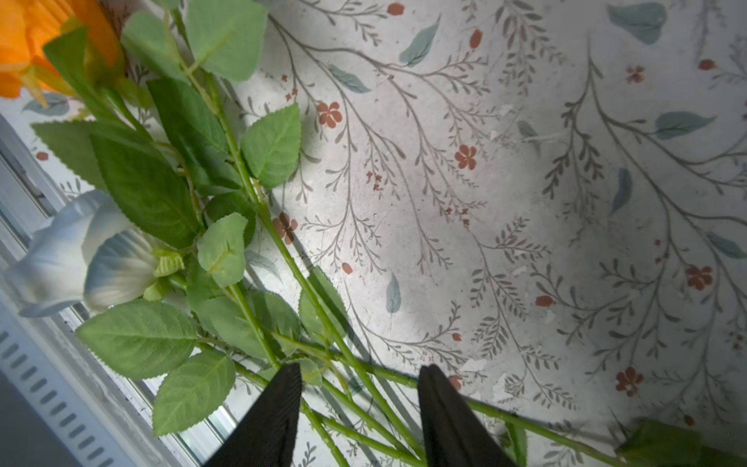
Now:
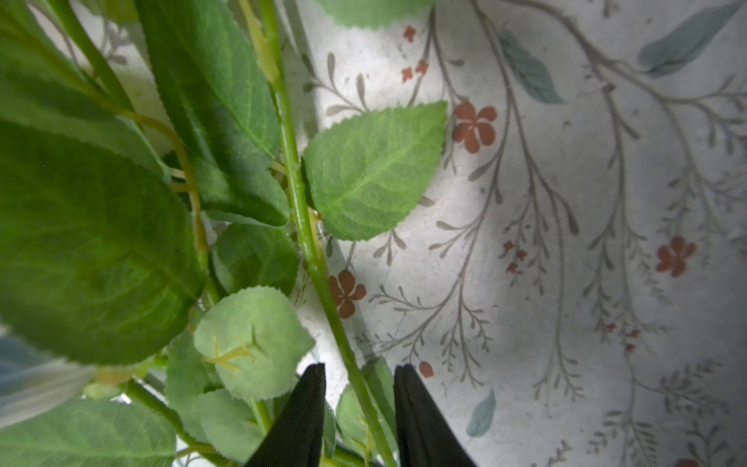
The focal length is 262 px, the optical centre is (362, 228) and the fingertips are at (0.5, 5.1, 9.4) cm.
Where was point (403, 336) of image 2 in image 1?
[326, 248]
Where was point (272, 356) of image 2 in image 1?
[237, 253]
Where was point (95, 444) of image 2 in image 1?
[151, 329]
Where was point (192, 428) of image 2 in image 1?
[205, 324]
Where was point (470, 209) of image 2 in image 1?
[341, 159]
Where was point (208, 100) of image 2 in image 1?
[191, 132]
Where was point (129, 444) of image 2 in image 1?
[169, 329]
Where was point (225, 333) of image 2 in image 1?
[214, 250]
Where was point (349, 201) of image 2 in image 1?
[267, 164]
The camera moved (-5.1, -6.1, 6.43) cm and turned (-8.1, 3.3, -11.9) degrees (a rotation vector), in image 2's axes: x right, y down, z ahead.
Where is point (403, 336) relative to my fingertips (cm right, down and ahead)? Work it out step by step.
Match in image 1: (326, 248)
Lens distortion: small
Corrected for the turn = (326, 248) rotated by (8.1, -3.3, 11.9) degrees = (311, 202)
Disparity in y = 202 - 336 = -134 px
Pixels from centre = 202 - 228 = -26 px
Depth = (focal length * move down - pixels from centre * move ahead) / disparity = (262 * (-6.1) - (-26) * 6.43) / (-134) = (-1598.2 - (-167.18)) / (-134) = -1431.02 / (-134) = 10.7 cm
Right of the camera ≈ 1.7 cm
Down from the camera ≈ 4.1 cm
From the fingertips = (right, down, depth) - fingertips = (1.7, 4.1, 10.7) - (0.5, 5.1, 9.4) = (1.2, -1.0, 1.3) cm
Between the fingers? no
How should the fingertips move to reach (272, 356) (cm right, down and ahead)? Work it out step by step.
Match in image 1: (237, 253)
Lens distortion: small
Corrected for the turn = (237, 253) rotated by (8.1, -3.3, 11.9) degrees = (219, 188)
Disparity in y = 188 - 356 = -168 px
Pixels from centre = 188 - 228 = -40 px
Depth = (focal length * move down - pixels from centre * move ahead) / disparity = (262 * (-6.1) - (-40) * 6.43) / (-168) = (-1598.2 - (-257.2)) / (-168) = -1341 / (-168) = 8.0 cm
Right of the camera ≈ -2.7 cm
Down from the camera ≈ 3.6 cm
From the fingertips = (right, down, depth) - fingertips = (-2.7, 3.6, 8.0) - (0.5, 5.1, 9.4) = (-3.2, -1.5, -1.4) cm
Between the fingers? no
